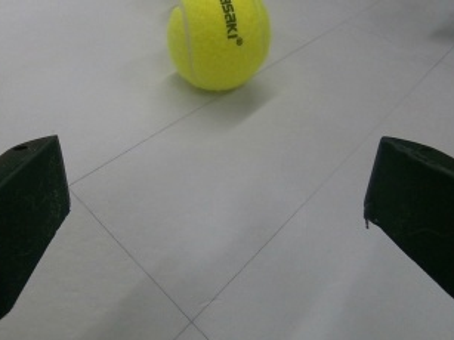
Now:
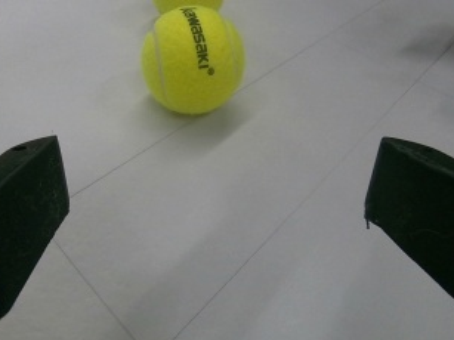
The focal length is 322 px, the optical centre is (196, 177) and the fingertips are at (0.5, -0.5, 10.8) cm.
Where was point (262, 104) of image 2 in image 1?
[287, 81]
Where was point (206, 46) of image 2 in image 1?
[235, 16]
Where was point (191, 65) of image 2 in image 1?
[220, 35]
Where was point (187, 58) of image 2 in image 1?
[215, 28]
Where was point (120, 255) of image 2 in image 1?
[152, 220]
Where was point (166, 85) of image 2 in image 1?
[194, 56]
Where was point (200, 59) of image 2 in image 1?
[229, 29]
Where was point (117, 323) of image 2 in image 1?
[154, 284]
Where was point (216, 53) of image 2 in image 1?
[245, 23]
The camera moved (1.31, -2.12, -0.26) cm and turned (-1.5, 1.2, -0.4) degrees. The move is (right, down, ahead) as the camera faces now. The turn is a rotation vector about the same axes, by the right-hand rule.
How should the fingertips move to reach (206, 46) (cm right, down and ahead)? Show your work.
Same point in image 1: (235, 16)
Lens distortion: small
Without the rotation = (235, 16) rotated by (1.5, -1.2, 0.4) degrees = (230, 6)
Disparity in y = 6 - 46 = -40 px
Pixels from centre = 6 - 177 = -171 px
Depth = (focal length * move down - pixels from centre * move ahead) / disparity = (322 * (-2.12) - (-171) * (-0.26)) / (-40) = (-682.64 - 44.46) / (-40) = -727.1 / (-40) = 18.2 cm
Right of the camera = (x - centre x) * depth / focal length = (206 - 196) * 18.2 / 322 = 0.6 cm
Down from the camera = (y - centre y) * depth / focal length = (46 - 177) * 18.2 / 322 = -7.4 cm
Offset = (right, down, depth) - fingertips = (0.6, -7.4, 18.2) - (0.5, -0.5, 10.8) = (0.1, -6.9, 7.4) cm
Between the fingers? no
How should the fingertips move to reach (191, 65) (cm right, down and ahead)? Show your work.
Same point in image 1: (220, 35)
Lens distortion: small
Without the rotation = (220, 35) rotated by (1.5, -1.2, 0.4) degrees = (215, 25)
Disparity in y = 25 - 65 = -40 px
Pixels from centre = 25 - 177 = -152 px
Depth = (focal length * move down - pixels from centre * move ahead) / disparity = (322 * (-2.12) - (-152) * (-0.26)) / (-40) = (-682.64 - 39.52) / (-40) = -722.16 / (-40) = 18.1 cm
Right of the camera = (x - centre x) * depth / focal length = (191 - 196) * 18.1 / 322 = -0.3 cm
Down from the camera = (y - centre y) * depth / focal length = (65 - 177) * 18.1 / 322 = -6.3 cm
Offset = (right, down, depth) - fingertips = (-0.3, -6.3, 18.1) - (0.5, -0.5, 10.8) = (-0.8, -5.8, 7.3) cm
Between the fingers? no
